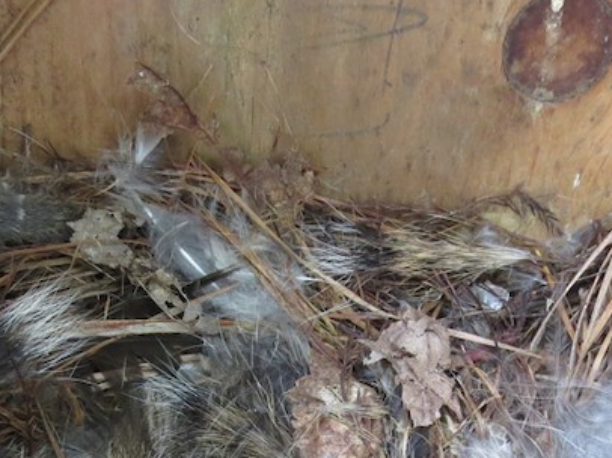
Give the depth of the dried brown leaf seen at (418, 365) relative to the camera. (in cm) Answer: Roughly 30.9 cm
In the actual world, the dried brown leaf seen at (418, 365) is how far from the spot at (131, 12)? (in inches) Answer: Roughly 4.6 in
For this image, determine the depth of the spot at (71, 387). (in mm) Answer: Roughly 318 mm
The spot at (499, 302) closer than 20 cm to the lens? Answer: No
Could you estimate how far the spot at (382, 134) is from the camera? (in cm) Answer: Roughly 33.8 cm
